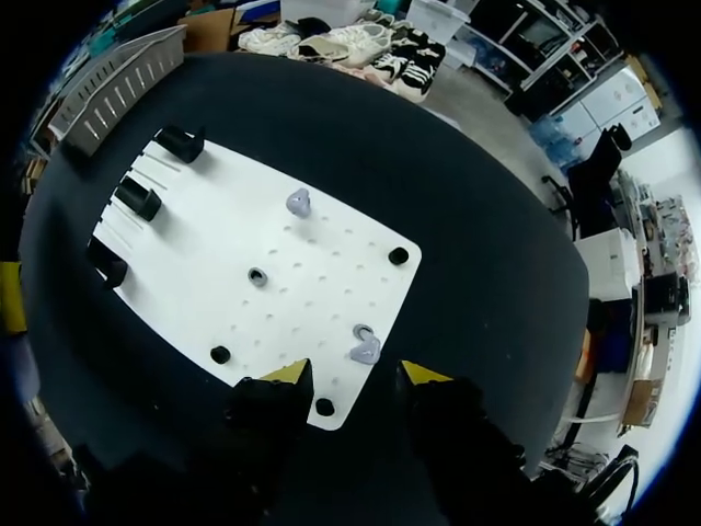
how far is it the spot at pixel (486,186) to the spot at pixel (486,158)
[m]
Best guess: 0.052 meters.
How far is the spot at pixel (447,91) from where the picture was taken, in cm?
That's 138.8 centimeters.
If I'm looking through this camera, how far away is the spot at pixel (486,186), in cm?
I'd estimate 22.3 centimeters.
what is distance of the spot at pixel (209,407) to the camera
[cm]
13.2 centimeters from the camera.
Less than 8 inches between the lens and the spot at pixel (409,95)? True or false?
false
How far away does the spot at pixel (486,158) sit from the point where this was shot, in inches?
About 9.2 inches.
